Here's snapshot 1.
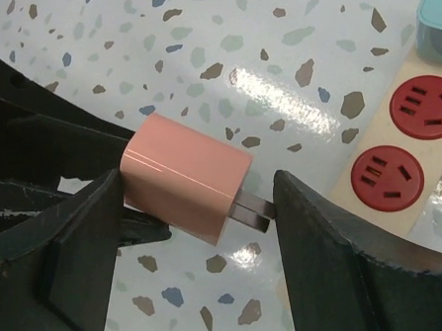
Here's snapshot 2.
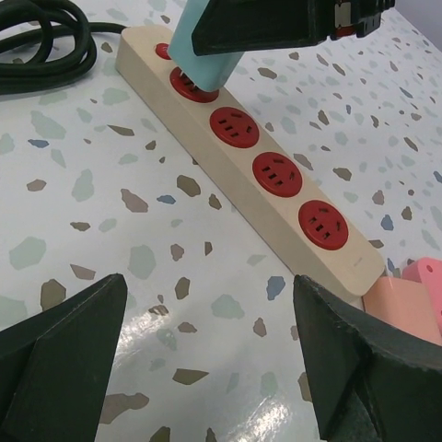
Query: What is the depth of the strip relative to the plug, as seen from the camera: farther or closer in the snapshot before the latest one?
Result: Farther
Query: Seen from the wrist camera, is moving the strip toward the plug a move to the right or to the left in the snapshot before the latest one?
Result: Left
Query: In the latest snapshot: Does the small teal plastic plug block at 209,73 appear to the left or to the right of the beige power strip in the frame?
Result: Left
